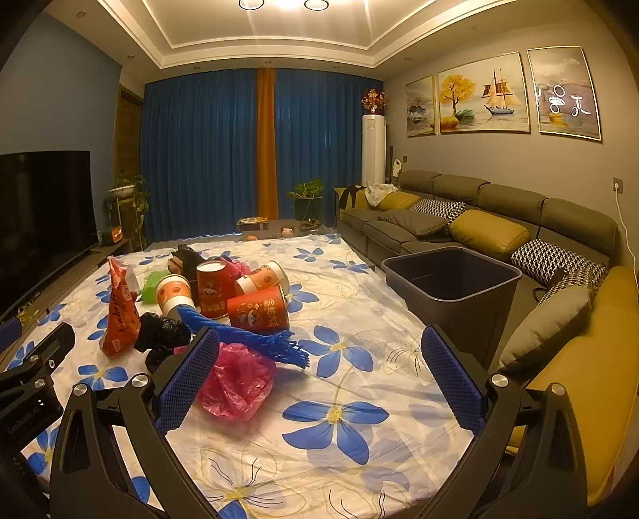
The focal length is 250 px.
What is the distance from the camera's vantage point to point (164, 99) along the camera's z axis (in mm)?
2355

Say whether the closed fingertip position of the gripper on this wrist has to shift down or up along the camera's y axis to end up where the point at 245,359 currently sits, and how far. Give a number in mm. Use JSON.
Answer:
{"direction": "down", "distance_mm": 65}

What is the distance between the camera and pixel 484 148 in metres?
1.69

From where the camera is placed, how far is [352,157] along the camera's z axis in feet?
10.88

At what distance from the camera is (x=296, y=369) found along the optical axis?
278mm

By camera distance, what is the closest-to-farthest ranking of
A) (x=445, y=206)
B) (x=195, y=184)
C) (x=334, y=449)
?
1. (x=334, y=449)
2. (x=445, y=206)
3. (x=195, y=184)

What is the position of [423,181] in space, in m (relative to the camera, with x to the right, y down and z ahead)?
(1.151, -0.872, 2.404)

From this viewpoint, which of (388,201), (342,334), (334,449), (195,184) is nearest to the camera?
(334,449)

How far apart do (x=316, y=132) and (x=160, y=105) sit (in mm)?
2276

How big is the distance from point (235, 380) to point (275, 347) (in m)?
0.06

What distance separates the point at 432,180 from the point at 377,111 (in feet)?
4.87

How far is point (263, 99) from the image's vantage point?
9.018 feet

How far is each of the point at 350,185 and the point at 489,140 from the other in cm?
212.0

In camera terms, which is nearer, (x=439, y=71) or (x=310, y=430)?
(x=310, y=430)

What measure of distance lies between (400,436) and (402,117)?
11.618ft

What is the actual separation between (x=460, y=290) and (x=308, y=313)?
14.01 inches

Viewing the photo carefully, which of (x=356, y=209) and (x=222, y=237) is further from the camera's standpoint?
(x=222, y=237)

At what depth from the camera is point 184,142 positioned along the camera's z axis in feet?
8.74

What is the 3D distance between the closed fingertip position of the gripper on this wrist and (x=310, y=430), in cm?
14.7

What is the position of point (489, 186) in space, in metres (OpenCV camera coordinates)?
(1.419, -0.622, 1.612)

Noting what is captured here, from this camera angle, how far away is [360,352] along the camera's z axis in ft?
0.99

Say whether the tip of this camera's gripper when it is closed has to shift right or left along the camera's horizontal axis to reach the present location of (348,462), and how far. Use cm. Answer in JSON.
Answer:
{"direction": "right", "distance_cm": 2.6}

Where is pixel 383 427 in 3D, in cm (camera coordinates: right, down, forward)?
(6.4, 16.3, 19.6)

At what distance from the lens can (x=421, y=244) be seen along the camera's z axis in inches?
62.17

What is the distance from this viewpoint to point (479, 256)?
43.5 centimetres

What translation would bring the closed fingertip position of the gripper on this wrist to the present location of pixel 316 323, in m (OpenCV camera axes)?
(-0.003, 0.057, 0.238)

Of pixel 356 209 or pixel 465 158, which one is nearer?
pixel 465 158
